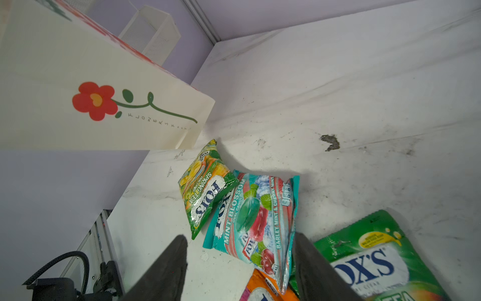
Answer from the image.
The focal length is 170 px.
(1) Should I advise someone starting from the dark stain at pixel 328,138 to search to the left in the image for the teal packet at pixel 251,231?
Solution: Yes
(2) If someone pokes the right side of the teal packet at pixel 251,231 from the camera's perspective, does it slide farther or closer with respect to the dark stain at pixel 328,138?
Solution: Farther
